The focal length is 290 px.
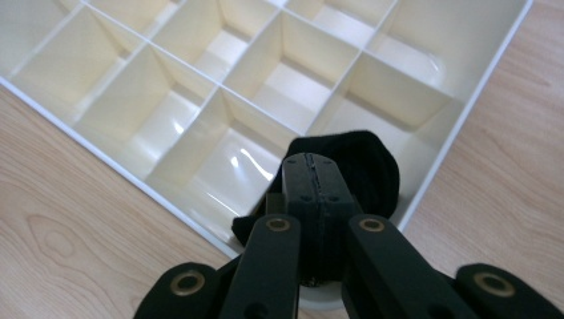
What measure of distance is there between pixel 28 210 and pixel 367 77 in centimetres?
25.2

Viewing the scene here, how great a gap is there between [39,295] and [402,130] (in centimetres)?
26.8

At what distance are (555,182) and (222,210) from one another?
0.220 meters

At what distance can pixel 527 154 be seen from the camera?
0.637 feet

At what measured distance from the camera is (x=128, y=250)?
0.631ft

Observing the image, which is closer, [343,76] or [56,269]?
[343,76]

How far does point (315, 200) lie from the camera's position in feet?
0.268

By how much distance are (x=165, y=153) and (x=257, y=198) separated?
6.8 centimetres

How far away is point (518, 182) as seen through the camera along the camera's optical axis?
0.190 m

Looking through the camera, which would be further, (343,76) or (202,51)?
(202,51)

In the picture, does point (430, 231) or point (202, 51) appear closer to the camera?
point (430, 231)

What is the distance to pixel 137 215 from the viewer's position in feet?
0.649

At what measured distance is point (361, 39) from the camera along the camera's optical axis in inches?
8.78

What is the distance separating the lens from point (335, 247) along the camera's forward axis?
8.1 centimetres

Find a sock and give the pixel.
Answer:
(362, 165)

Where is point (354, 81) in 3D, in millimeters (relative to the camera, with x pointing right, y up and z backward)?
(50, 54, -197)

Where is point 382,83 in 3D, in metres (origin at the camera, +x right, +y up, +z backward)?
(0.063, 0.048, -0.180)

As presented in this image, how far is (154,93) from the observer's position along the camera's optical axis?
20.8cm
